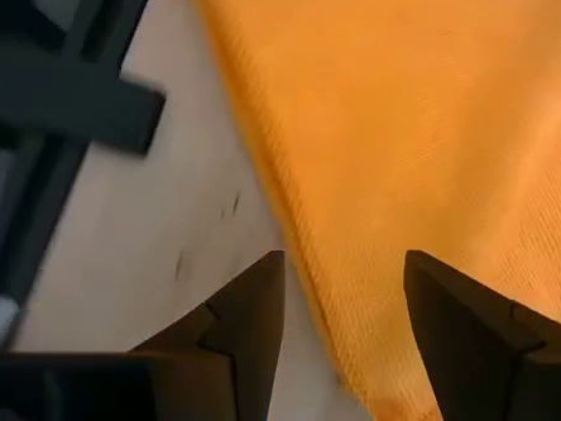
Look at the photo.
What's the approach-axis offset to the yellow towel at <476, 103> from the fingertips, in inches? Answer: about 2.8 inches
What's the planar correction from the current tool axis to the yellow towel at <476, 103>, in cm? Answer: right: 5.5 centimetres, up: 3.3 centimetres
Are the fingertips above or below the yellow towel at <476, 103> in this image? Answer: below
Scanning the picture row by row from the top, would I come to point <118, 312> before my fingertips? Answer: no
